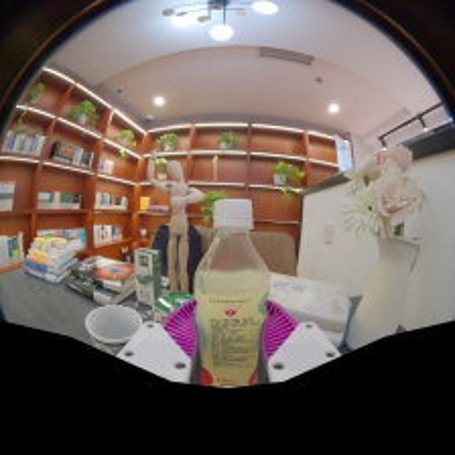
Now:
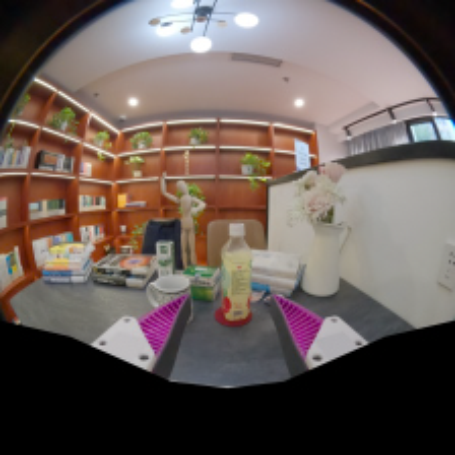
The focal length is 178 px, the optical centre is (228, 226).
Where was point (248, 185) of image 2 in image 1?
[280, 197]
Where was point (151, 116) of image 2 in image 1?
[179, 118]
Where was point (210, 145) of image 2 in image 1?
[240, 150]
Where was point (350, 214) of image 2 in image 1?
[415, 226]
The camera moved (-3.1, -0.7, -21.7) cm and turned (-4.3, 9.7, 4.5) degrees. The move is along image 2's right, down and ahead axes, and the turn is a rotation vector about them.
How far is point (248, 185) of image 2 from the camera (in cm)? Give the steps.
Match in image 1: (280, 197)
Lens distortion: small
Without the rotation = (280, 197) rotated by (4.3, -9.7, -4.5) degrees = (246, 181)
Shift in y = 181 − 185 = -4 px, too small to triangulate
Depth ≈ 256.4 cm
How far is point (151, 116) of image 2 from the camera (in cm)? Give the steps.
Match in image 1: (179, 118)
Lens distortion: too large to triangulate
Depth ≈ 215.5 cm
